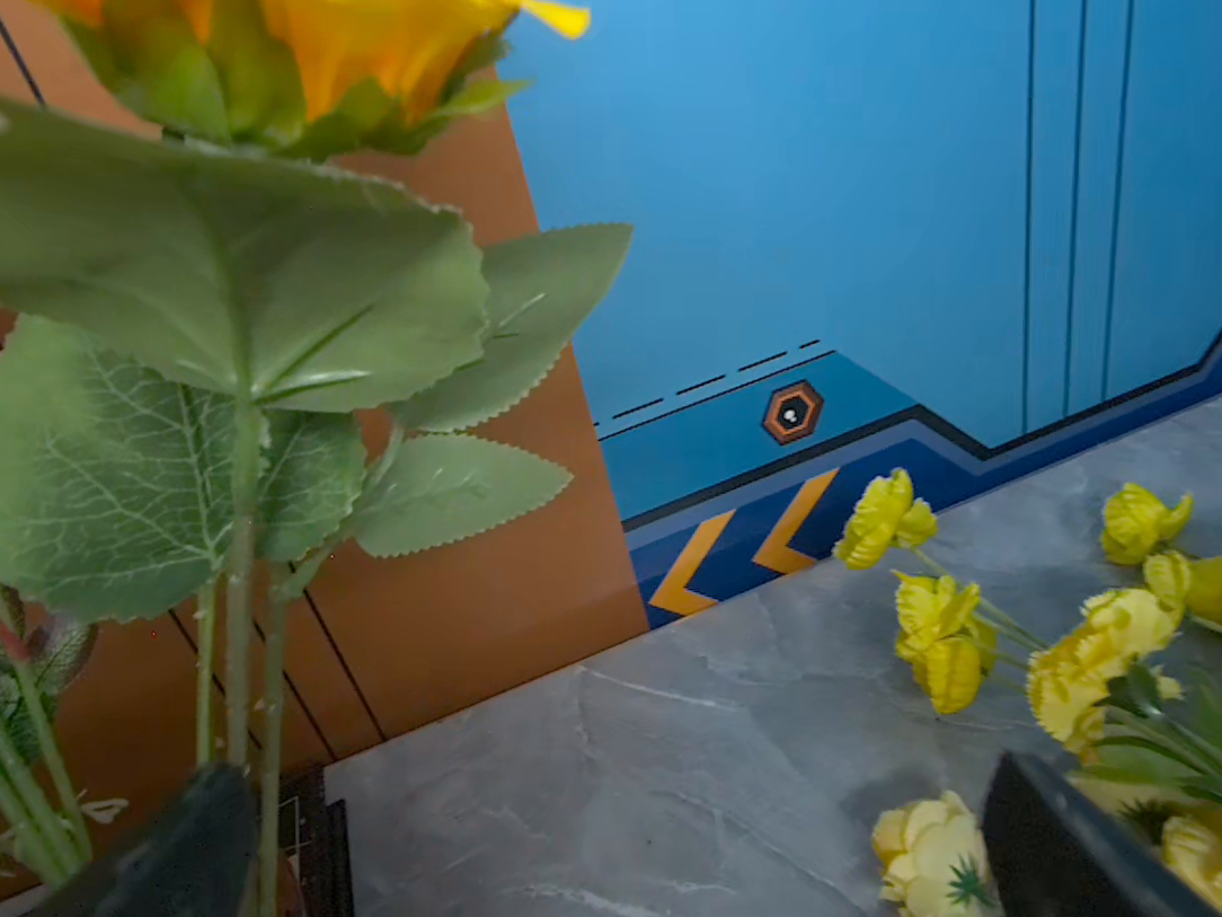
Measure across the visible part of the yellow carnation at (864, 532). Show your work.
Physical span ~ 5.6 cm
Opposite edges: (833, 552), (917, 499)
Span in pixels = sqrt((917 - 833)**2 + (552 - 499)**2) = 99 px
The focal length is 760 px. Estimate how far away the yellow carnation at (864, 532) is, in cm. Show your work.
Depth = focal length * physical span / span in pixels = 760 * 5.6 / 99 = 43.0 cm
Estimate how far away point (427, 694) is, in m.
0.533
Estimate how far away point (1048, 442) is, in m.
0.593
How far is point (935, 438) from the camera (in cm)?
56.6
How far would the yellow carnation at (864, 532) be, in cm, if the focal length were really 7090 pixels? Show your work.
Depth = focal length * physical span / span in pixels = 7090 * 5.6 / 99 = 401.1 cm
